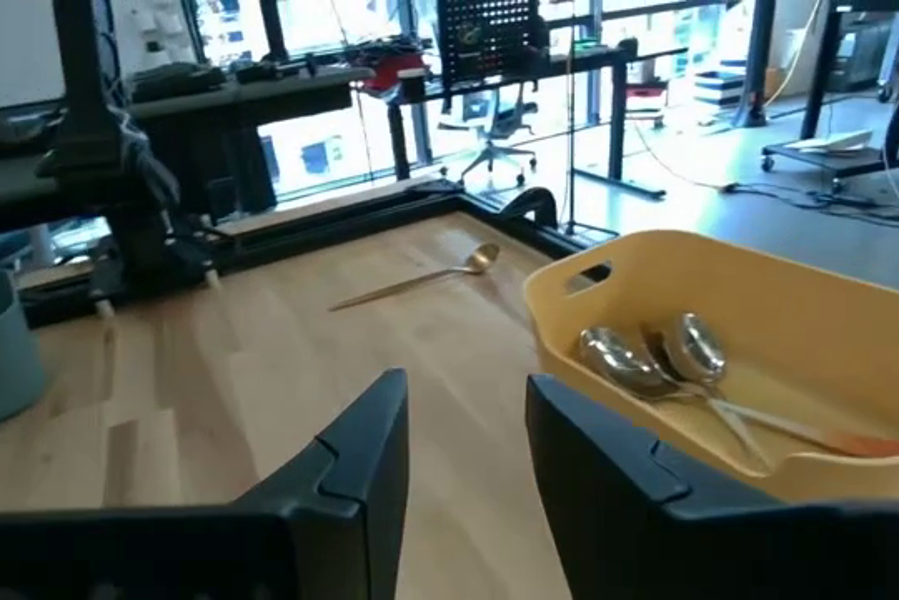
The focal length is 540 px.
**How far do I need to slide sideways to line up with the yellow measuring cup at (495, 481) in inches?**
This image doesn't seem to have a yellow measuring cup in it.

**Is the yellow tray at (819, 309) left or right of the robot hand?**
Right.

